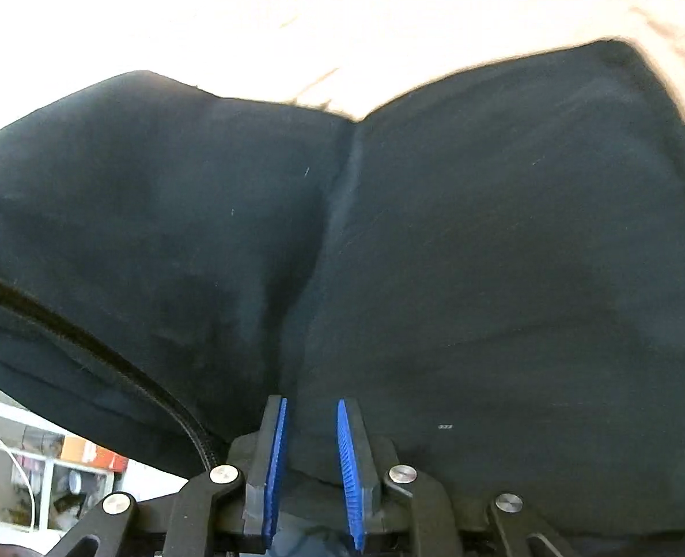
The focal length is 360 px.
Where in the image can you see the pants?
(489, 274)

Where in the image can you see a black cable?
[57, 326]

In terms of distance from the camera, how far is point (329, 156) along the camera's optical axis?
0.28 metres

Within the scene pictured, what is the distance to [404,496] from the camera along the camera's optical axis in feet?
0.21

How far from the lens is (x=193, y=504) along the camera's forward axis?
0.182 feet

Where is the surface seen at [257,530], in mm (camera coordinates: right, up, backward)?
(-15, -47, -55)

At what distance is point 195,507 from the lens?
0.180 ft

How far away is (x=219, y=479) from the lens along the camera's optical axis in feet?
0.21

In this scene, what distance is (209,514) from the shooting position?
5.4cm

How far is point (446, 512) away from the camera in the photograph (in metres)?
0.06

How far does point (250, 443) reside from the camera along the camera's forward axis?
8.6 centimetres

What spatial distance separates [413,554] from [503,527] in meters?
0.02

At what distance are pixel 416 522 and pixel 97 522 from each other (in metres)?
0.06

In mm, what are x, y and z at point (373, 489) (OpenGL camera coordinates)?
(7, -44, -66)
